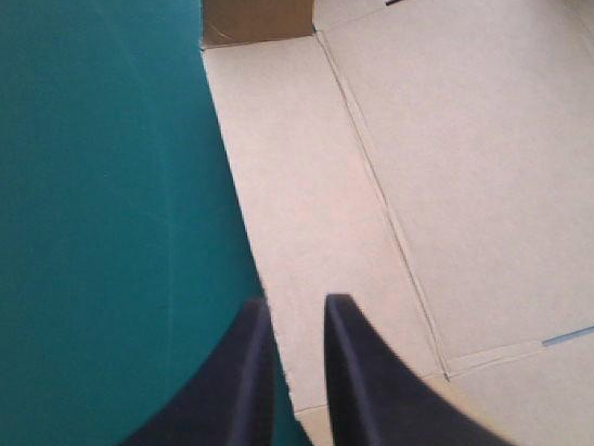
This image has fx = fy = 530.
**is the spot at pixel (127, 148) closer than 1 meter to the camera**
yes

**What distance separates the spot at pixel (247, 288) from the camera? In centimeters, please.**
39.0 centimeters

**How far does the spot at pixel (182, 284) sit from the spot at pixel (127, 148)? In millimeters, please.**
140 millimeters

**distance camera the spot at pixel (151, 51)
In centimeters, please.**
49.4 centimeters

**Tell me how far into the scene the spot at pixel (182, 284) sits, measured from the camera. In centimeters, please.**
40.3 centimeters

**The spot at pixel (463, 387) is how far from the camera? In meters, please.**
0.331 meters

